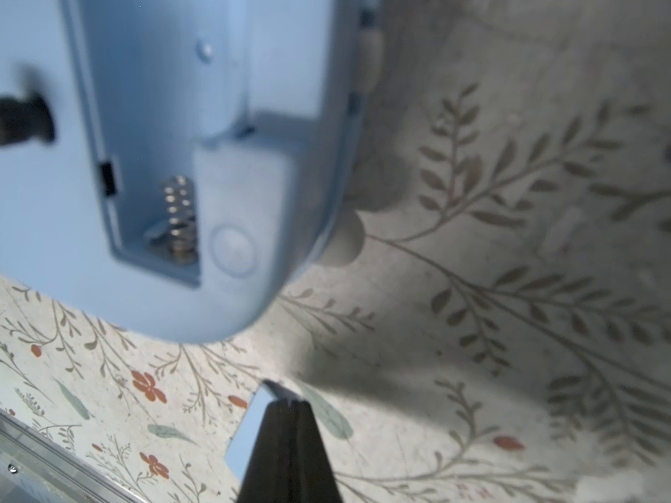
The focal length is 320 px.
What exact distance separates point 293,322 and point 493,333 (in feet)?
0.173

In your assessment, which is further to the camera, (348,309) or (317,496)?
(348,309)

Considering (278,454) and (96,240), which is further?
(278,454)

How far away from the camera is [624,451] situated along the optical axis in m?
0.089

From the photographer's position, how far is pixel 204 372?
12.2cm

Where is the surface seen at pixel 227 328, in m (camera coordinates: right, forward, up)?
(-0.017, 0.049, -0.011)

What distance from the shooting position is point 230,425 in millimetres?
133

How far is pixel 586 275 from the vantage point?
0.072m

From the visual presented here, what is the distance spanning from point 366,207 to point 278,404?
5.6 centimetres

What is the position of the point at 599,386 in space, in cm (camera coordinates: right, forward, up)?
(5.9, 8.3, -2.8)

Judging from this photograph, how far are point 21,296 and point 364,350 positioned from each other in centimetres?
16.6

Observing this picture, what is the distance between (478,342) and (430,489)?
0.061 meters

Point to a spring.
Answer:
[178,204]

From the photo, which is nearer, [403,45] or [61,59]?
[61,59]

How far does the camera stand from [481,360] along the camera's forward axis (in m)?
0.088

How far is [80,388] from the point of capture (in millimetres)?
160

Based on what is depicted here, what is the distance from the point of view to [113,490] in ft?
0.691

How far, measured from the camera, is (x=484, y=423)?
9.6 cm
